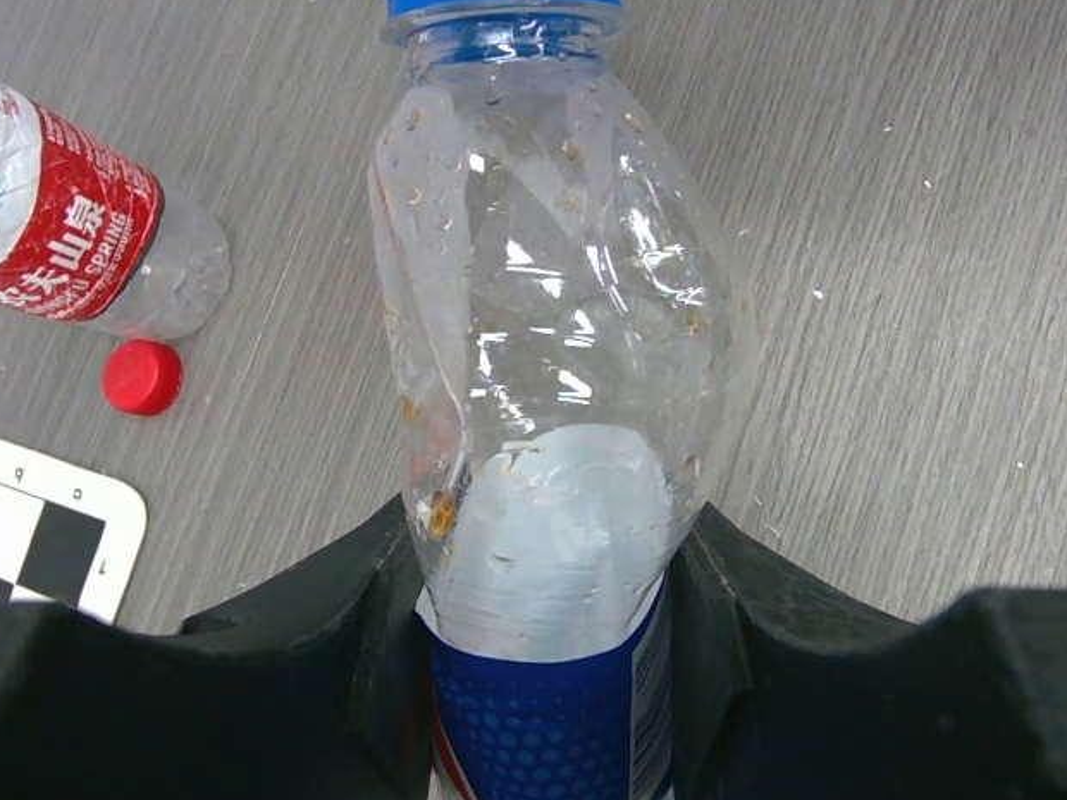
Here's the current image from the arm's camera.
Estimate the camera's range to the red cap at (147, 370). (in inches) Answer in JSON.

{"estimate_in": 11.9}

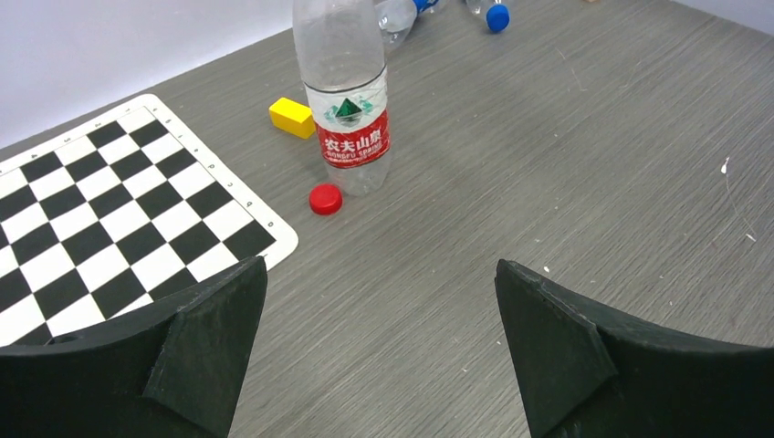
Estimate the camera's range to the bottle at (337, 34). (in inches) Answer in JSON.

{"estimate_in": 10.5}

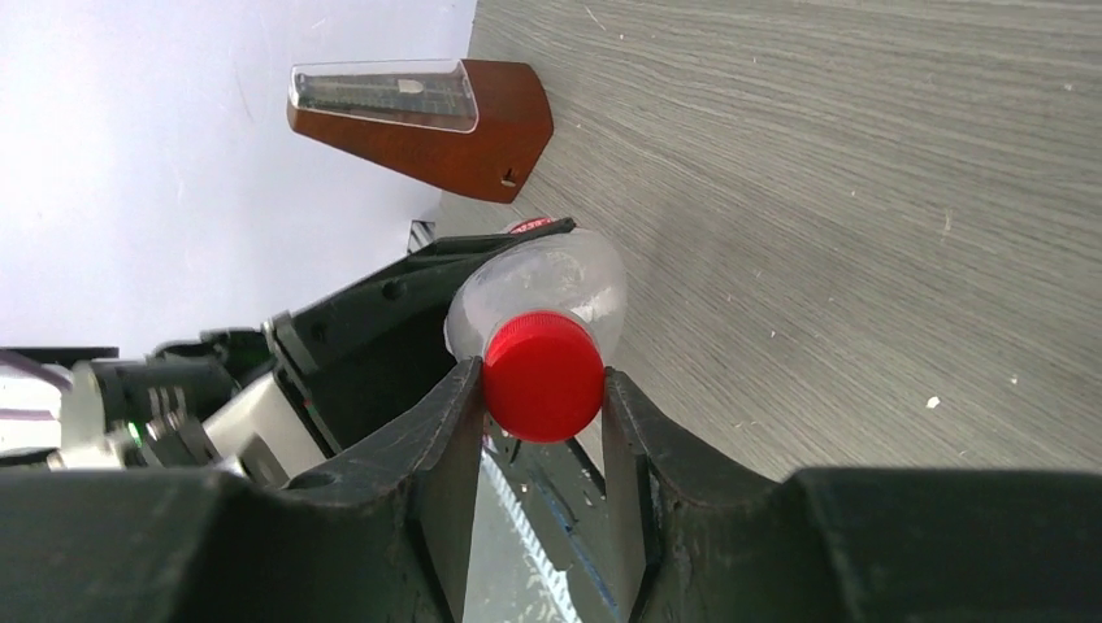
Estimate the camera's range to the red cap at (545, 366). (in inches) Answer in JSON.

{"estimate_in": 5.2}

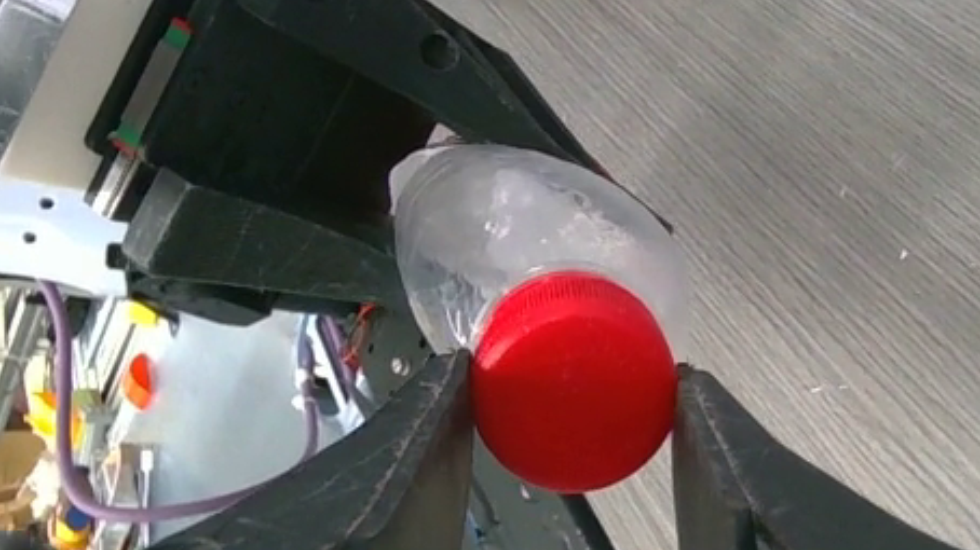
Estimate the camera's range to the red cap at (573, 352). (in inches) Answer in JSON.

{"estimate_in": 5.2}

